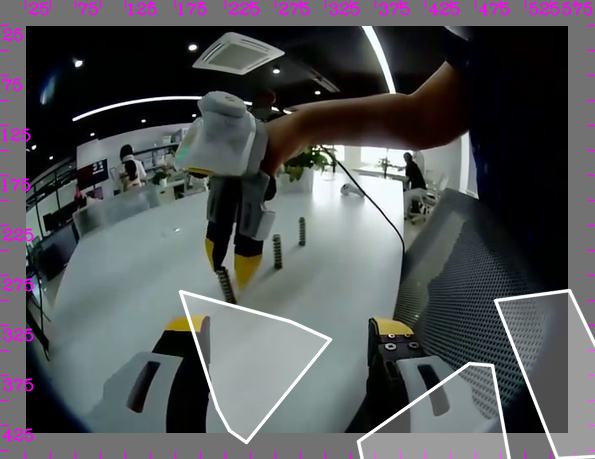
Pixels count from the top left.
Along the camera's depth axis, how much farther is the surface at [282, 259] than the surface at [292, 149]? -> About 141 millimetres.
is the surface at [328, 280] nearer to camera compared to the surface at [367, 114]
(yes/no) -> No.
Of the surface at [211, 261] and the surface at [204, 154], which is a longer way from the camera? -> The surface at [211, 261].
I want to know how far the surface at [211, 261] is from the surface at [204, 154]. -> About 138 millimetres.
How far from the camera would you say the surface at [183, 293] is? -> About 230 millimetres.
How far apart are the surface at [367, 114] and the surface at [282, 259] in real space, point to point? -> About 268 millimetres.
